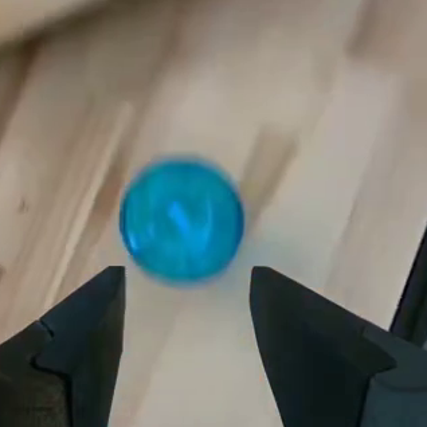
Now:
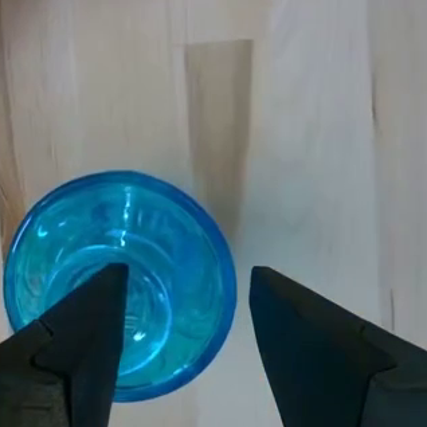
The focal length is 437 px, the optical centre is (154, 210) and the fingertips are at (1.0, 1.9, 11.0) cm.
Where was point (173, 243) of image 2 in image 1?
[210, 212]
